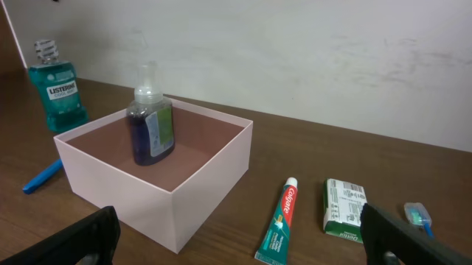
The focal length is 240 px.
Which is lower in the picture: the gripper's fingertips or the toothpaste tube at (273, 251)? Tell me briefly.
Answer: The toothpaste tube at (273, 251) is lower in the picture.
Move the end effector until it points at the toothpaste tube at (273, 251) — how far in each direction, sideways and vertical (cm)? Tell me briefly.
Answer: Approximately 4.3 centimeters right and 16.1 centimeters down.
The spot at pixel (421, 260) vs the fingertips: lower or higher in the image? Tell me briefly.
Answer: The spot at pixel (421, 260) is lower in the image.
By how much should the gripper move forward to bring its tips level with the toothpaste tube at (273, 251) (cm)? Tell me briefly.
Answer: Approximately 11.5 centimeters.
